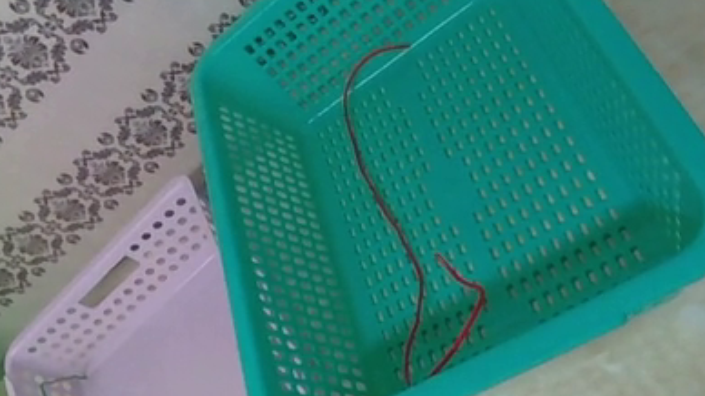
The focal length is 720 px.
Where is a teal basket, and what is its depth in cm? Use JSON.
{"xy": [533, 153], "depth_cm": 46.9}
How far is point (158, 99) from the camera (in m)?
0.630
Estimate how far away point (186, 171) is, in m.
0.699
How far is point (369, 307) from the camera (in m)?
0.508
